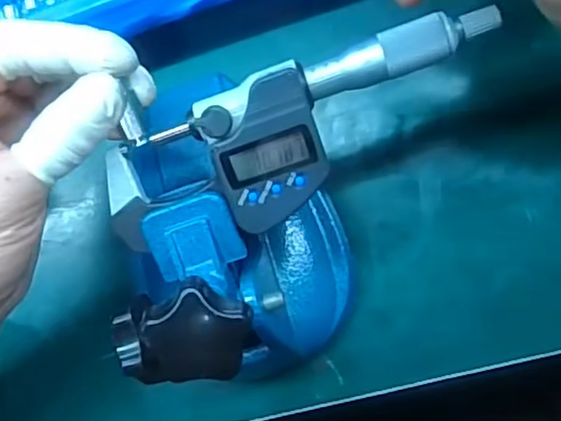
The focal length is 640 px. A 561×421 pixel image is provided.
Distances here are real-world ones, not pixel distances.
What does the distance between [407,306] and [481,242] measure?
0.159ft

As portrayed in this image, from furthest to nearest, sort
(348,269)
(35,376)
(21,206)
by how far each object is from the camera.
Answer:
1. (35,376)
2. (348,269)
3. (21,206)

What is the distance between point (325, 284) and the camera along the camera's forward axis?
0.306 m

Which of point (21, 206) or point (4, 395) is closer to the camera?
point (21, 206)

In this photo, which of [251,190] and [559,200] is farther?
[559,200]

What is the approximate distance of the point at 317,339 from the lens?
0.302 m

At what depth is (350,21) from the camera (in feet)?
1.056

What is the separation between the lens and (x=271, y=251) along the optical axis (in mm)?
302

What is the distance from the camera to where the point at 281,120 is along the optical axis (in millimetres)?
238

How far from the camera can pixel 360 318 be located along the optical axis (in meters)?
0.321

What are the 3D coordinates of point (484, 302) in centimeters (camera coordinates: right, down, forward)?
(10.0, 4.6, 31.4)

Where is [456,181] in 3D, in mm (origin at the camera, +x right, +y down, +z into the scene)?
(88, -14, 319)

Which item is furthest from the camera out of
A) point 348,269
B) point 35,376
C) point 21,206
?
point 35,376

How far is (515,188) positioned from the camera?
1.032 feet

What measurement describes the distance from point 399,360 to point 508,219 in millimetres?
88

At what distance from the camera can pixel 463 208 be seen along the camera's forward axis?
31.8cm

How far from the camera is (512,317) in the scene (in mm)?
312

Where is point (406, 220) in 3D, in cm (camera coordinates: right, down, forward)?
(6.4, 0.5, 32.3)

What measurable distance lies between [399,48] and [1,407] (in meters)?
0.281

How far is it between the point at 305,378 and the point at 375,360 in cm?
3.7

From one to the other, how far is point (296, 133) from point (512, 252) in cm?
14.1

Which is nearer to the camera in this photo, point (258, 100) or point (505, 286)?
point (258, 100)
